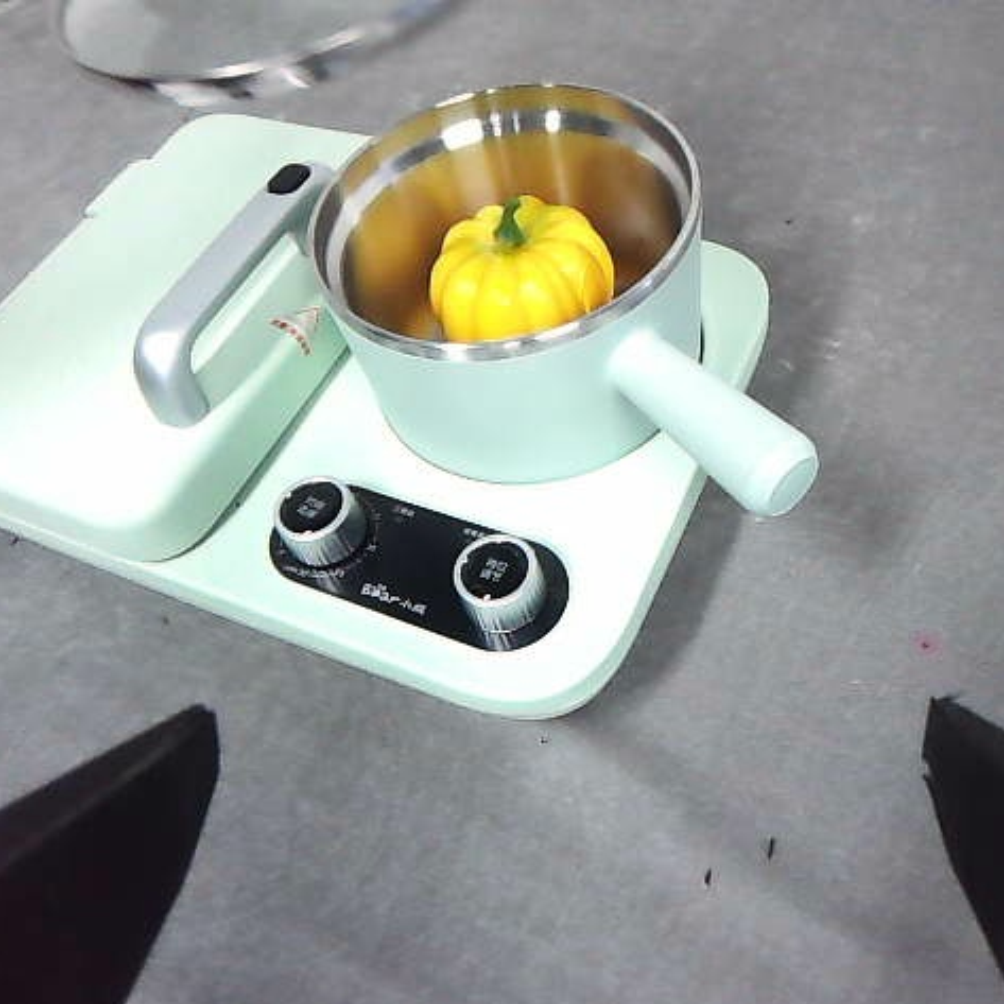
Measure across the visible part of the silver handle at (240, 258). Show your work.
Actual size ≈ 13.0 cm
Edge pixels: (150, 409), (296, 165)
Size in pixels = sqrt((296 - 150)^2 + (409 - 165)^2) = 284 px
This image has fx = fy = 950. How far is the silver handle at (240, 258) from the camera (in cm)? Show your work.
Distance = focal length * actual size / size in pixels = 950 * 13.0 / 284 = 43.5 cm
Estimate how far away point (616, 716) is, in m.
0.40
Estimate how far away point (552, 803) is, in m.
0.39
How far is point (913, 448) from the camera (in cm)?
45.7
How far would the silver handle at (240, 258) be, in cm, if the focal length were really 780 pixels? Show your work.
Distance = focal length * actual size / size in pixels = 780 * 13.0 / 284 = 35.7 cm
